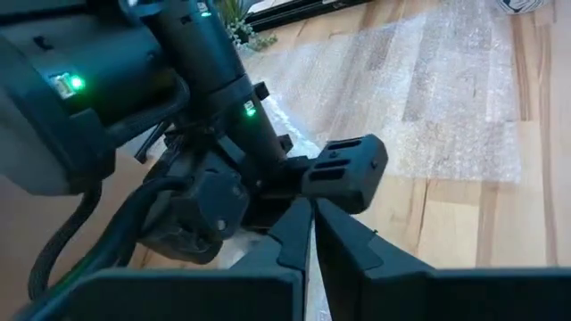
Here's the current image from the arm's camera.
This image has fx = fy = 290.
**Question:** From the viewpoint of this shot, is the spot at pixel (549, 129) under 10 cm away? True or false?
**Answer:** false

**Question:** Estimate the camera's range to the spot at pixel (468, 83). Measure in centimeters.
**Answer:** 34.8

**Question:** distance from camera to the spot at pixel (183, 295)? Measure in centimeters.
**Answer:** 3.4

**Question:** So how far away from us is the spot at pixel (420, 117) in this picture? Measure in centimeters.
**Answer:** 35.1

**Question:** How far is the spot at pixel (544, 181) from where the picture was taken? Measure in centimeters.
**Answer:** 24.9

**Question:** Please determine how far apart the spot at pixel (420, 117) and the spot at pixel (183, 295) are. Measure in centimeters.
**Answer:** 36.9

